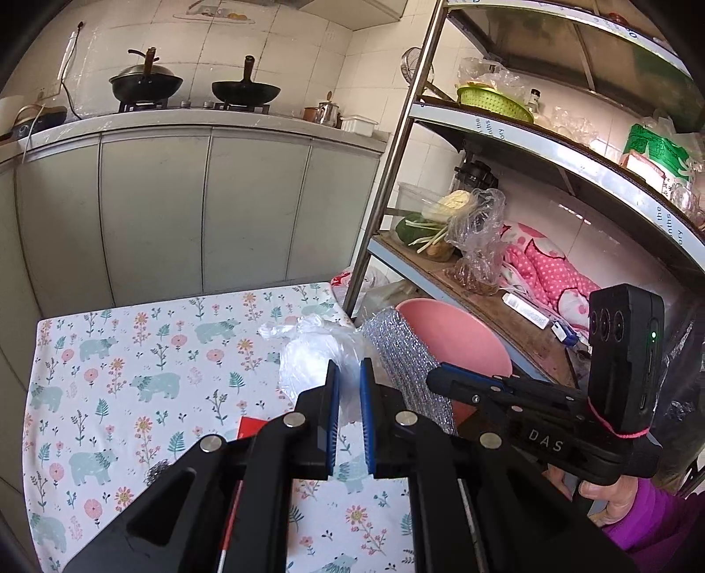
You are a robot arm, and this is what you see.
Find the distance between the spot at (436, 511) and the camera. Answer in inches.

1.7

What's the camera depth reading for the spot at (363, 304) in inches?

31.8

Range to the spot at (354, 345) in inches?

5.1

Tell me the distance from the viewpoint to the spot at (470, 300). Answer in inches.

21.5

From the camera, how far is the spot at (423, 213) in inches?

24.9

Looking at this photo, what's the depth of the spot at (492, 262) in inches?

21.8

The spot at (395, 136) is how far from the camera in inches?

24.0

